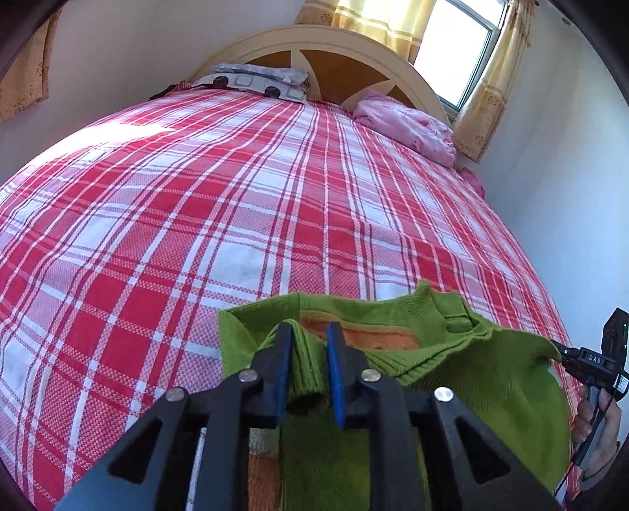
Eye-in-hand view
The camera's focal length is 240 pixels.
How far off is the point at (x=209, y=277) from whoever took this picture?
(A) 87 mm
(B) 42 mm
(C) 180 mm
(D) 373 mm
C
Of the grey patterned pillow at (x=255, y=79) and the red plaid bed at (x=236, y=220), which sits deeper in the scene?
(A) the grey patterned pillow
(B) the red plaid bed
A
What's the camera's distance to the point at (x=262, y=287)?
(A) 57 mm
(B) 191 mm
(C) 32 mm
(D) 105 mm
B
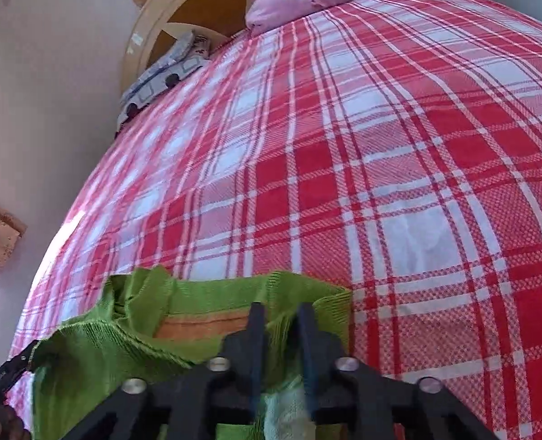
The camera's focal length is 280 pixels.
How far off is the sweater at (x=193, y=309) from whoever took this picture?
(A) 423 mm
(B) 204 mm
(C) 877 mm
B
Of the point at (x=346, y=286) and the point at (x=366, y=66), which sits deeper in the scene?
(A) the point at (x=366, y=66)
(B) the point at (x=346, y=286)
A
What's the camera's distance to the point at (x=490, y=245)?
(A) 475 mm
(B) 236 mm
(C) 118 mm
C
